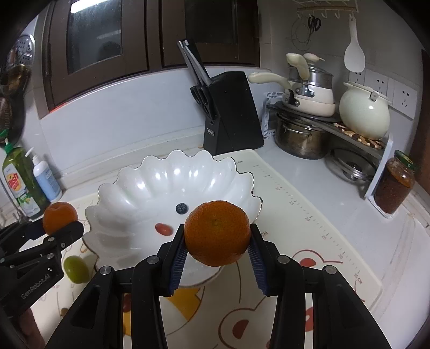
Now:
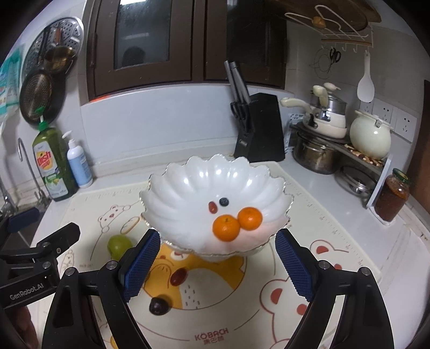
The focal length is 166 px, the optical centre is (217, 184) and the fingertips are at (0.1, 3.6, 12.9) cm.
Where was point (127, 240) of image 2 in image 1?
[81, 261]
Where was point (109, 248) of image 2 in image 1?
[65, 271]
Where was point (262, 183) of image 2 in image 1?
[228, 181]
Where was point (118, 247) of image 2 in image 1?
[70, 270]
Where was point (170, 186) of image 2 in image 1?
[123, 195]
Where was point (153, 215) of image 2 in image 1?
[99, 234]
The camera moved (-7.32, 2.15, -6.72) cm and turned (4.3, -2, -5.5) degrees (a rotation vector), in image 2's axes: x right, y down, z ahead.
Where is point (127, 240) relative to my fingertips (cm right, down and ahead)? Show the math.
Match in image 1: (81, 261)
Lens distortion: too large to triangulate
Depth by eye ≈ 23.5 cm
Right of the camera ≈ -14.9 cm
Down from the camera ≈ 9.2 cm
From the fingertips = (right, down, depth) - fingertips = (-14.9, 9.2, 23.5) - (0.1, 3.6, 12.9) = (-15.0, 5.6, 10.6) cm
Between the fingers? no
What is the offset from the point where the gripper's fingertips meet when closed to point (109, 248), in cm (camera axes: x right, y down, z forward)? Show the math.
Match in image 1: (65, 271)
Lens distortion: too large to triangulate
Depth by eye ≈ 21.8 cm
Right of the camera ≈ -17.9 cm
Down from the camera ≈ 10.7 cm
From the fingertips = (right, down, depth) - fingertips = (-17.9, 10.7, 21.8) - (0.1, 3.6, 12.9) = (-18.0, 7.1, 8.9) cm
Between the fingers? no
